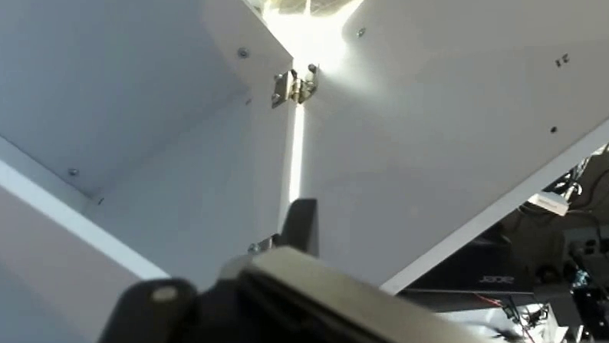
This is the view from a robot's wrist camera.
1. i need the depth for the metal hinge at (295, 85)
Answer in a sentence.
The z-distance from the camera to the metal hinge at (295, 85) is 18.0 in.
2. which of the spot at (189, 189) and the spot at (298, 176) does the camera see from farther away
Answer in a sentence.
Between the spot at (189, 189) and the spot at (298, 176), the one lying at greater depth is the spot at (189, 189).
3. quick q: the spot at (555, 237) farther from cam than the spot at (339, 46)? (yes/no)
Yes.
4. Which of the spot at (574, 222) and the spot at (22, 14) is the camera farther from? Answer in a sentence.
Of the spot at (574, 222) and the spot at (22, 14), the one with the larger depth is the spot at (574, 222).
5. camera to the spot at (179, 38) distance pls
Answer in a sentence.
The camera is separated from the spot at (179, 38) by 19.0 in.
